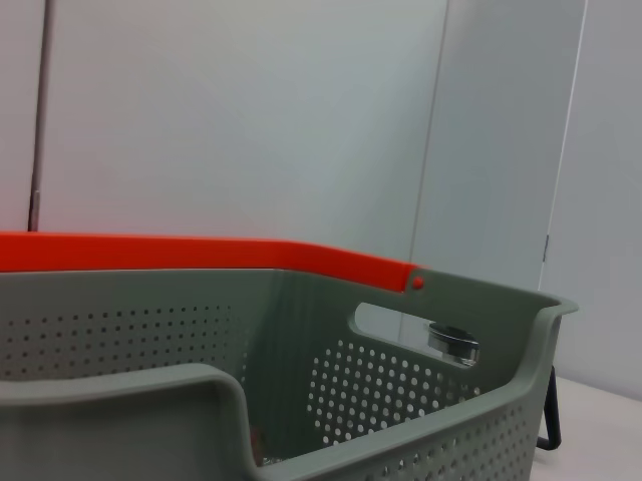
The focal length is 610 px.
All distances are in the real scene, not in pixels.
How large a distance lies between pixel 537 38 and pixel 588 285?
0.37 metres

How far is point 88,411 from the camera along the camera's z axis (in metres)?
0.14

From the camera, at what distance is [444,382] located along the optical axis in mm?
437

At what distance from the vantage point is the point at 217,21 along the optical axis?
46.0 centimetres

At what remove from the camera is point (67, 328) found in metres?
0.40

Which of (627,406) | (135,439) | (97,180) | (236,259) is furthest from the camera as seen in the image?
(627,406)

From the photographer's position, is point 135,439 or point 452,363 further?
point 452,363

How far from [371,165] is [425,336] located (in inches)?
8.86

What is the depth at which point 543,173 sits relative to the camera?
896mm

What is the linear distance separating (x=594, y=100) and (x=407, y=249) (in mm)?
446

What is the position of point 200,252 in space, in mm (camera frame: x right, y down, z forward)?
(-86, 6, 460)

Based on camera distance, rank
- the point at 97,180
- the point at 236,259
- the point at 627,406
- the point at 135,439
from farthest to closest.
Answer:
1. the point at 627,406
2. the point at 236,259
3. the point at 97,180
4. the point at 135,439

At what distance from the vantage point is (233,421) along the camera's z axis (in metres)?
0.17

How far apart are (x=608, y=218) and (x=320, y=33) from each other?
1.897 ft

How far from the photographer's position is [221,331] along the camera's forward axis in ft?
1.58

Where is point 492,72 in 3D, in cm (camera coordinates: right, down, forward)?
(21.2, -20.7, 73.7)

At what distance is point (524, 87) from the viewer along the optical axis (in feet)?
2.63

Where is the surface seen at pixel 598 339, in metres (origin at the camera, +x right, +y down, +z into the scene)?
(0.417, 0.140, 0.908)

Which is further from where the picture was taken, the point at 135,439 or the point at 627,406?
the point at 627,406

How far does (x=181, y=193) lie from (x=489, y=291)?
0.772 ft

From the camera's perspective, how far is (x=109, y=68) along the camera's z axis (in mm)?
410

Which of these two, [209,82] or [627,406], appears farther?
[627,406]

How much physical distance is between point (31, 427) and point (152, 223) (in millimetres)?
327
